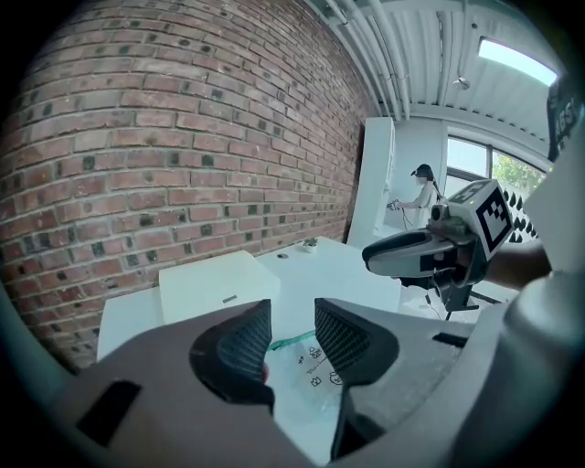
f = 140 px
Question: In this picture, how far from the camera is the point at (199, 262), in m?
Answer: 0.419m

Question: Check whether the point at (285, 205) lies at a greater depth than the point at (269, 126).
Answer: yes

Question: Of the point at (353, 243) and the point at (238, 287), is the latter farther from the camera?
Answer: no

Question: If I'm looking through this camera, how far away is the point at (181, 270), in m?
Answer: 0.359m

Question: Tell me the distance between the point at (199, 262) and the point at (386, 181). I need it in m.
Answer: 1.513m

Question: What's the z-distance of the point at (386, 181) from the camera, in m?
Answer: 1.127m

